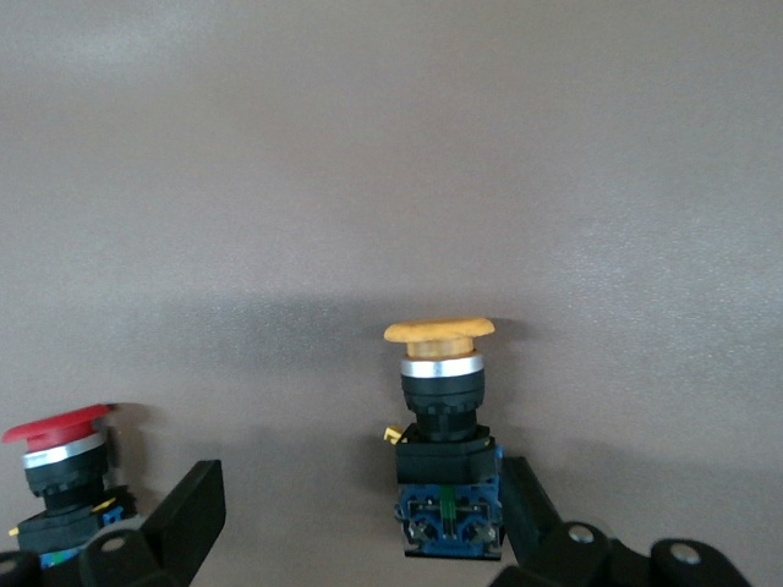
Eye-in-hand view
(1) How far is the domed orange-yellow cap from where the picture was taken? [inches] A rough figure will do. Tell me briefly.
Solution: In this image, the depth of the domed orange-yellow cap is roughly 6 in.
